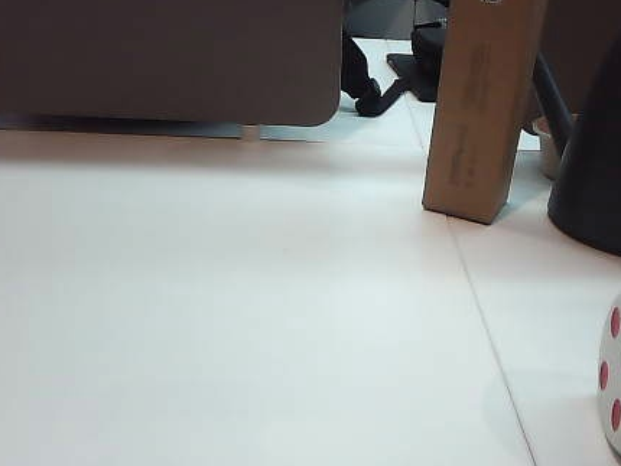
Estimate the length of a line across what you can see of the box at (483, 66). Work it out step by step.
Actual span ≈ 7.6 cm
Endpoints: (442, 59), (530, 75)
Span in the image = √((530 − 442)² + (75 − 59)²) = 89 px
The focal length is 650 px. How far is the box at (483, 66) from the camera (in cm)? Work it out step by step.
Distance = focal length × actual span ÷ span in the image = 650 × 7.6 ÷ 89 = 55.5 cm
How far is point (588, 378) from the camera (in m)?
0.406
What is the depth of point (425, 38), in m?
1.044
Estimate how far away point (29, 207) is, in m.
0.567
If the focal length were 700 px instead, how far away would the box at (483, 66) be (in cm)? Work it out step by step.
Distance = focal length × actual span ÷ span in the image = 700 × 7.6 ÷ 89 = 59.8 cm
